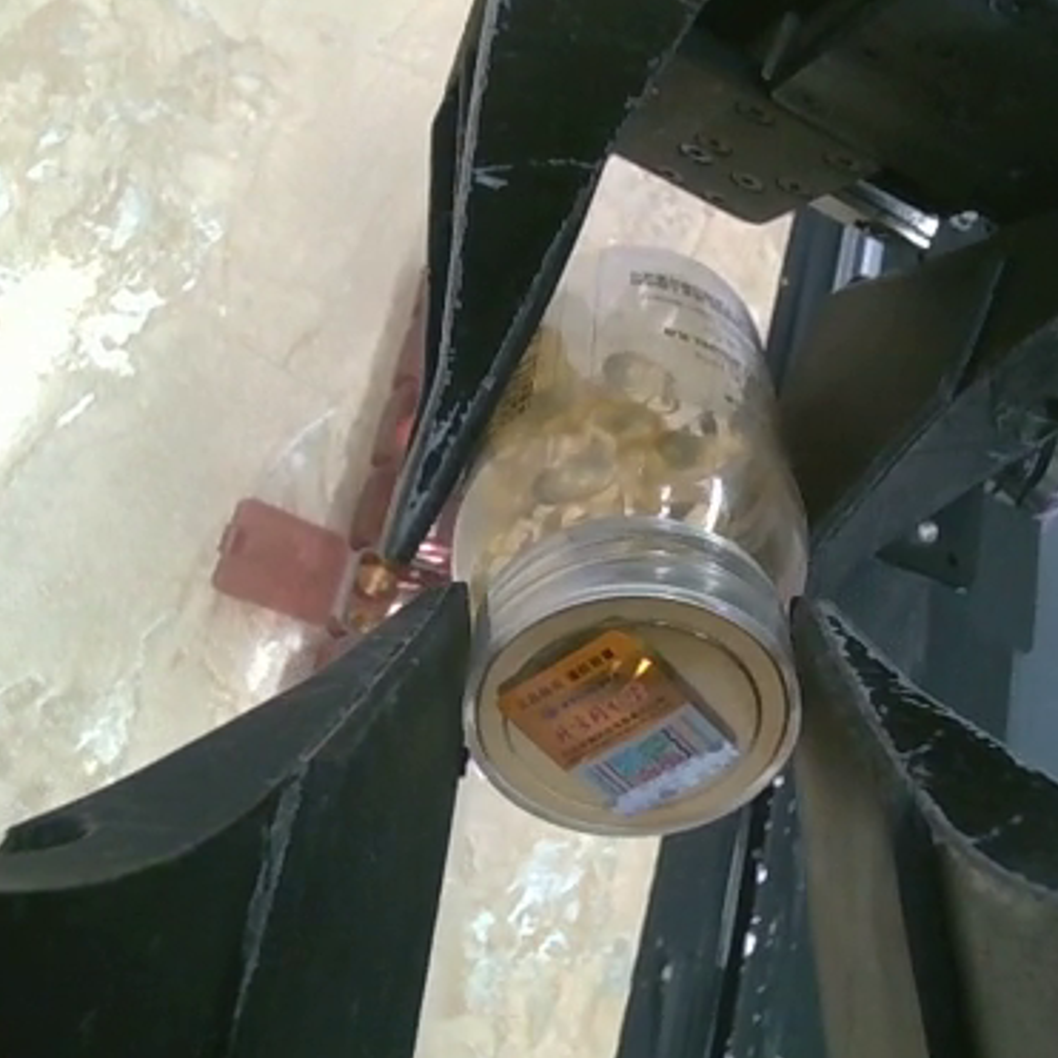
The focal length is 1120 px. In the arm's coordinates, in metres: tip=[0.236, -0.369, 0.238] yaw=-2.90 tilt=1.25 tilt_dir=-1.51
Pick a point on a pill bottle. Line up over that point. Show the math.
Pill bottle: pixel (628, 529)
Going straight down, the gripper lands at: (627, 614)
Gap right in the image ≈ -0.008 m
Gap up in the image ≈ 0.006 m
Image right, in the arm's axes = (cos(yaw), sin(yaw)) = (cos(-2.90), sin(-2.90)) = (-0.971, -0.239)
Image up, in the arm's axes = (-sin(yaw), cos(yaw)) = (0.239, -0.971)
Move = gap right * image right + gap up * image up = -0.008 * (-0.971, -0.239) + 0.006 * (0.239, -0.971) = (0.009, -0.004) m
Target = tip + move = (0.236, -0.369) + (0.009, -0.004) = (0.245, -0.373) m
Distance to move = sqrt(0.009^2 + (-0.004)^2) = 0.010 m
Lined up already (within 0.02 m)? 0.010 < 0.02, so yes
